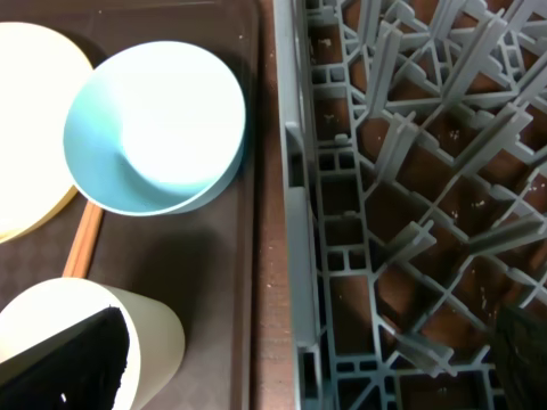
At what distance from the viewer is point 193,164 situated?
27.7 centimetres

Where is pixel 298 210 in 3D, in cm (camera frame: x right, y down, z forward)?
(1.1, 0.2, 15.8)

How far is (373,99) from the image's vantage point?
0.797ft

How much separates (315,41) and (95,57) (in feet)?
0.600

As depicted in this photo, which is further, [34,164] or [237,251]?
[34,164]

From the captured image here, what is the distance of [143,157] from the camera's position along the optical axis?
0.930ft

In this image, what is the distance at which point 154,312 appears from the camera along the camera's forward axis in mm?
215

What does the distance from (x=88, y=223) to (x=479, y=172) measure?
0.277 m

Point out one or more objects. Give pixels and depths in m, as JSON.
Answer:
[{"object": "blue bowl", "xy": [158, 126], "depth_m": 0.286}, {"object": "cup", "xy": [158, 331], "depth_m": 0.205}]

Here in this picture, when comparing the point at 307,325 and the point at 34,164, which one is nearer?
the point at 307,325

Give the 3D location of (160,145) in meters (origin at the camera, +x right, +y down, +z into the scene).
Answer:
(-0.084, -0.045, 0.284)

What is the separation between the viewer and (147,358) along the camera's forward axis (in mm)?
183

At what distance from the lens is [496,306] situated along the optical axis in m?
0.222

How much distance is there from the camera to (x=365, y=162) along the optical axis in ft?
0.813

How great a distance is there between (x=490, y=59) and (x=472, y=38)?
67 millimetres

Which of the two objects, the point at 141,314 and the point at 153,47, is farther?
the point at 153,47

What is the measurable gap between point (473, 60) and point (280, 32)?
118mm

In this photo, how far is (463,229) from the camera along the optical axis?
236 mm
